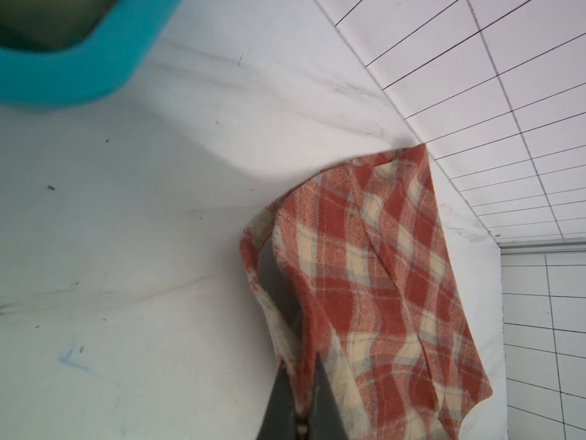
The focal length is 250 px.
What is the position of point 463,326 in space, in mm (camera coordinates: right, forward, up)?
(318, 473, -185)

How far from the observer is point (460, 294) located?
520mm

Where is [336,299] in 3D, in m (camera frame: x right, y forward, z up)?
(0.046, 0.268, -0.078)

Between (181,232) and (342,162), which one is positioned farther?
(342,162)

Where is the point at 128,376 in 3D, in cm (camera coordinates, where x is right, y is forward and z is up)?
(-10.1, 15.7, -9.0)

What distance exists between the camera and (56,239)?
0.469 feet

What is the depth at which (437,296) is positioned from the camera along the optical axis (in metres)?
0.43

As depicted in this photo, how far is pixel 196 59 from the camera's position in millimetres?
209

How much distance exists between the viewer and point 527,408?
2.026 ft

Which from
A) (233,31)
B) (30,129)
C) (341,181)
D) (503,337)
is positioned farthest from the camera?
(503,337)

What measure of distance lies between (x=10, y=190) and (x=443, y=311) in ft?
1.74

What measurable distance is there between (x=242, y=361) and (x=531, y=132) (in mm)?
564

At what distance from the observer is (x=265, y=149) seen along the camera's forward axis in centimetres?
24.4

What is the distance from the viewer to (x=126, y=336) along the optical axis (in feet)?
0.52

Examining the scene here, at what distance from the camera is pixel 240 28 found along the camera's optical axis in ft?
0.79

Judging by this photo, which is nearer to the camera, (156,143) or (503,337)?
(156,143)

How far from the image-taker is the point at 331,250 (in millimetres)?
279

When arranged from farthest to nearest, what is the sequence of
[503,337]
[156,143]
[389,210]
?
[503,337], [389,210], [156,143]

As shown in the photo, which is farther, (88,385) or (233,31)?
(233,31)

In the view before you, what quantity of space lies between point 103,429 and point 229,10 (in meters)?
0.31

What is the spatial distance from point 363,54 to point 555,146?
37.7 cm

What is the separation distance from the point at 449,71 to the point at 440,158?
7.46 inches

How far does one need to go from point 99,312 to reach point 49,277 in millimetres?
31
